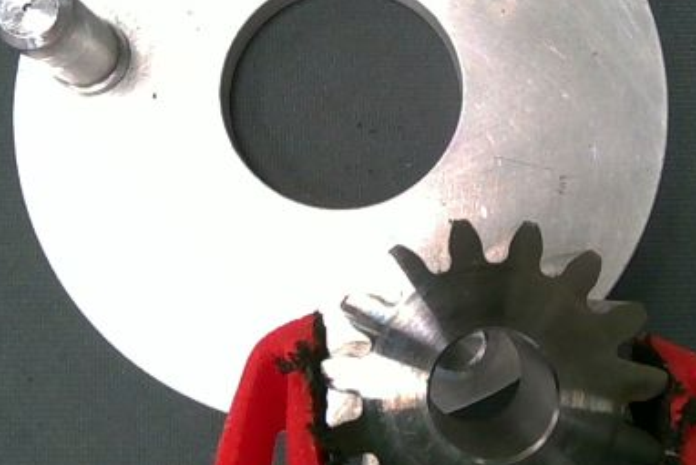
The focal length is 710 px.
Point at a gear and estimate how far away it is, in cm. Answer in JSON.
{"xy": [481, 398], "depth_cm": 9.3}
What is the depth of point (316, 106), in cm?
14.8
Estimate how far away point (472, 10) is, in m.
0.144
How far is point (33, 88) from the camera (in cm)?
13.9
